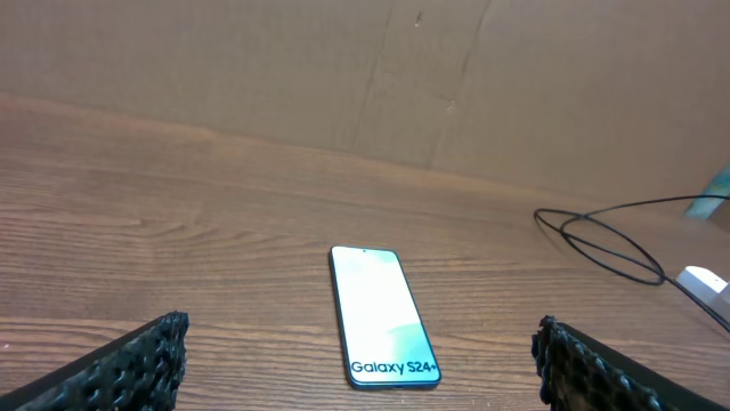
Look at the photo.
To be level with the phone, the gripper must still advance 6 inches.
Per the wrist feed, pointing the jaws at the phone needs a move down.
Horizontally, the phone is offset from the gripper to the right.
